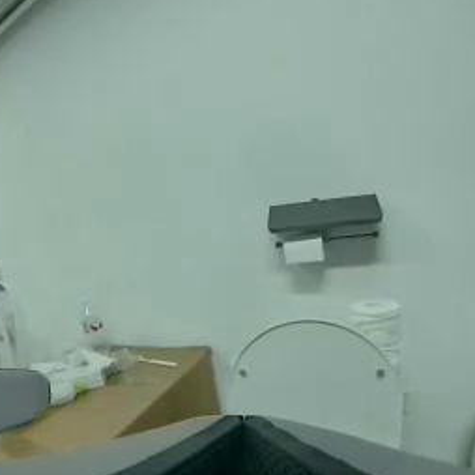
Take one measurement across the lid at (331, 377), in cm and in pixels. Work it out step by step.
Physical span ~ 32.5 cm
Endpoints: (240, 357), (401, 394)
Span in pixels = sqrt((401 - 240)**2 + (394 - 357)**2) = 165 px
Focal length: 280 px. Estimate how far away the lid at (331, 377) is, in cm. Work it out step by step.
Distance = focal length * physical span / span in pixels = 280 * 32.5 / 165 = 55.2 cm
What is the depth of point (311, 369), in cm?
53.0
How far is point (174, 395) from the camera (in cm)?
70.2
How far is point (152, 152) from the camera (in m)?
0.872
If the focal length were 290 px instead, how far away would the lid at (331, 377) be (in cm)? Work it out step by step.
Distance = focal length * physical span / span in pixels = 290 * 32.5 / 165 = 57.1 cm
